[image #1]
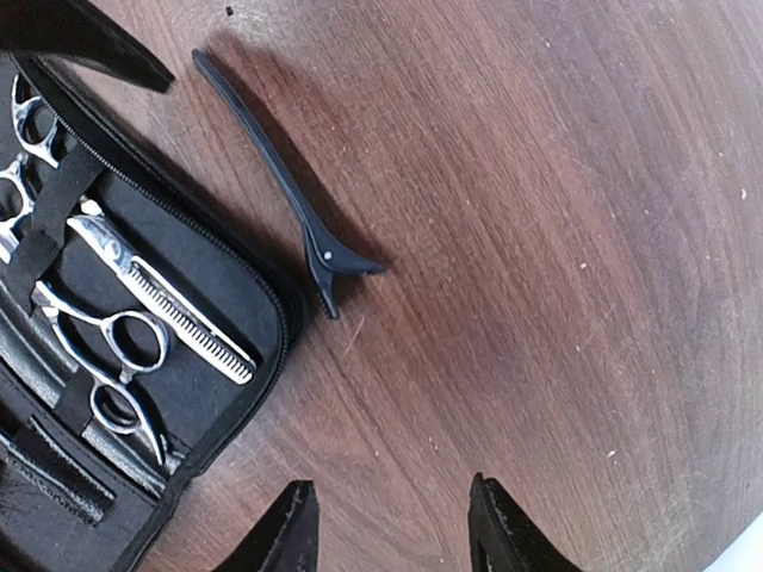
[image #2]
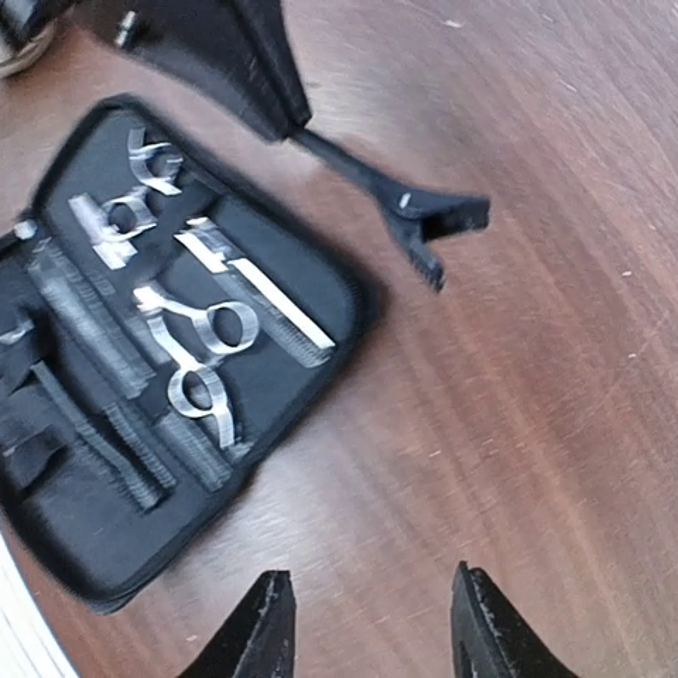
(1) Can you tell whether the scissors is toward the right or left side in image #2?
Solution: left
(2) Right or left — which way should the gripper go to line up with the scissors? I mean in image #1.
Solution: left
